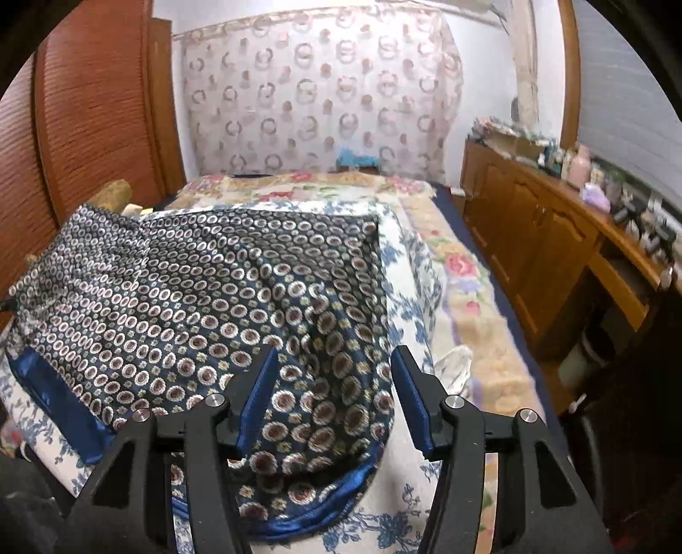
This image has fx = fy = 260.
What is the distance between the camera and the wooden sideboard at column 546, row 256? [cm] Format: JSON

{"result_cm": 90.5}

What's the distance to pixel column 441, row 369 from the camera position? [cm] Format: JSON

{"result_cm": 43.1}

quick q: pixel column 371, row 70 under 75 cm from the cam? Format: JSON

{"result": false}

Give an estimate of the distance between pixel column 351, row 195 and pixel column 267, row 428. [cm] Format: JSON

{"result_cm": 119.1}

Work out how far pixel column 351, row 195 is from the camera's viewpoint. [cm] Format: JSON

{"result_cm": 120.8}

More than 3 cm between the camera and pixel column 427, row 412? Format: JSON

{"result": true}

